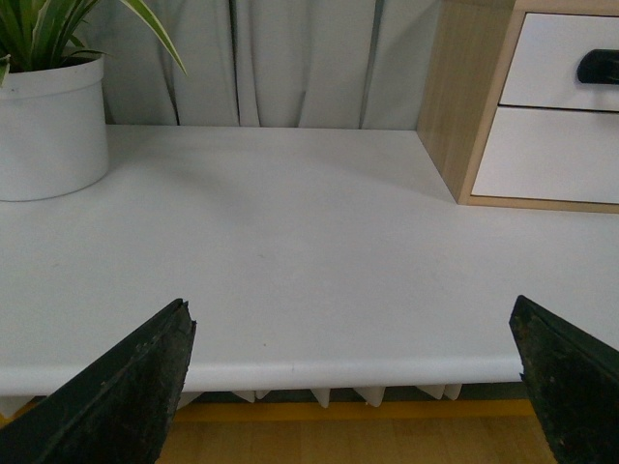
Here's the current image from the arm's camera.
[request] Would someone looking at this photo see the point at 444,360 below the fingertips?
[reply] yes
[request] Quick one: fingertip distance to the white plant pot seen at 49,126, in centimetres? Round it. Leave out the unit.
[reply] 42
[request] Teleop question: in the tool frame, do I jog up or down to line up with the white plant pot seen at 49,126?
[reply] down
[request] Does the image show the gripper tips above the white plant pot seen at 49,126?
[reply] no
